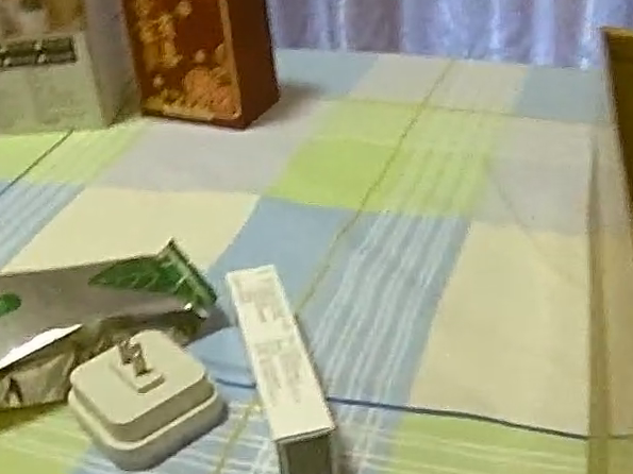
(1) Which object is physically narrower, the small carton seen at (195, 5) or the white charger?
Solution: The white charger
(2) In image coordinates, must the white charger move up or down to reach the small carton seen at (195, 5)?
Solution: Up
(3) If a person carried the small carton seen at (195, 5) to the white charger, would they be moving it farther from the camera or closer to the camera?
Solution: Closer
